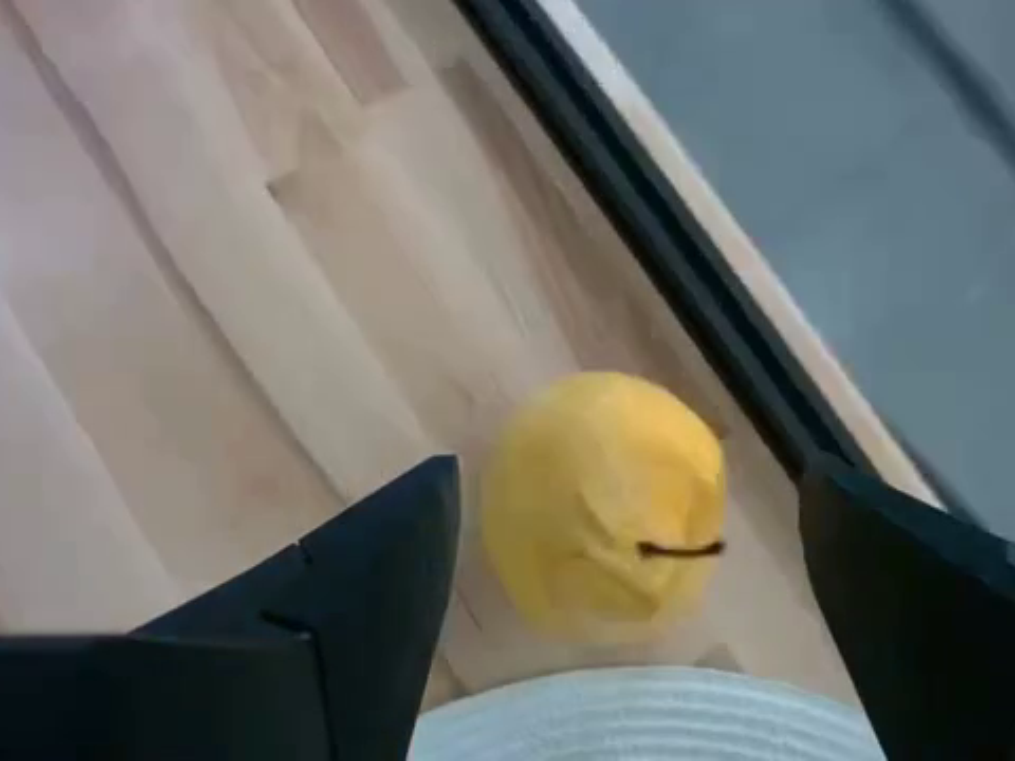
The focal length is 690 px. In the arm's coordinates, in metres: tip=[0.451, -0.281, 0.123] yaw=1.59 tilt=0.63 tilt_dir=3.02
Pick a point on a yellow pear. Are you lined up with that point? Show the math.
Yellow pear: pixel (605, 504)
Spot straight below the gripper: (595, 525)
Error right in the picture ≈ 0.003 m
Error up in the picture ≈ 0.006 m
Picture right, in the arm's axes = (cos(yaw), sin(yaw)) = (cos(1.59), sin(1.59)) = (-0.019, 1.000)
Picture up, in the arm's axes = (-sin(yaw), cos(yaw)) = (-1.000, -0.019)
Move = error right × picture right + error up × picture up = 0.003 × (-0.019, 1.000) + 0.006 × (-1.000, -0.019) = (-0.006, 0.003) m
Target = tip + move = (0.451, -0.281) + (-0.006, 0.003) = (0.445, -0.278) m
Distance to move = √((-0.006)² + 0.003²) = 0.007 m
Lined up (within 0.02 m)? 0.007 < 0.02, so yes
